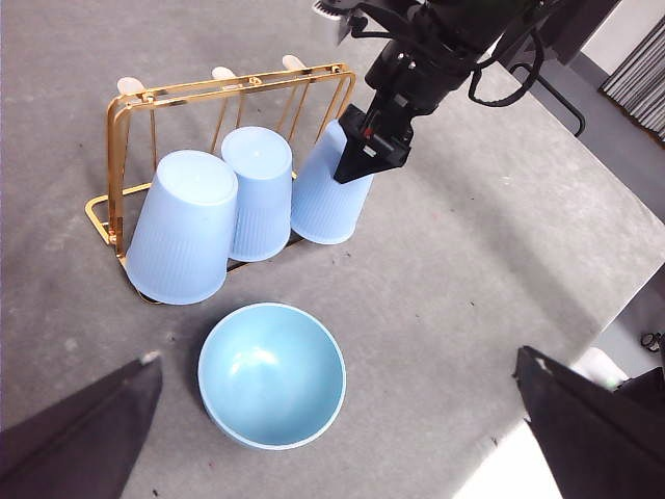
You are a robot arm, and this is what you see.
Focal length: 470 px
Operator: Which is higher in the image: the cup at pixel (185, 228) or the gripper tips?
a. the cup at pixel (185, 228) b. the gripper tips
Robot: a
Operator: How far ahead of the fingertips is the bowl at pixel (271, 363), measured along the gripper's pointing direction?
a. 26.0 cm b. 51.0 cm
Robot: a
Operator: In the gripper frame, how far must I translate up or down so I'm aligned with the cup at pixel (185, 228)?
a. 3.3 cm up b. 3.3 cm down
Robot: b
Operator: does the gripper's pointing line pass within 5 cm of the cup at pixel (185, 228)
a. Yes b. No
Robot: b
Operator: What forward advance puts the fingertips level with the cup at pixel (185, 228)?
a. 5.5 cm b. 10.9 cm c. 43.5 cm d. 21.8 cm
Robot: d
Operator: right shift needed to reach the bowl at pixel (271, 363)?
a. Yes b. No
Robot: b
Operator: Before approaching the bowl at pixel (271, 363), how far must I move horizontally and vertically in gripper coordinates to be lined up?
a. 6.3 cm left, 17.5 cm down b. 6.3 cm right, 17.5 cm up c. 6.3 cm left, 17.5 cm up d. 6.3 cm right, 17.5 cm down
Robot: a
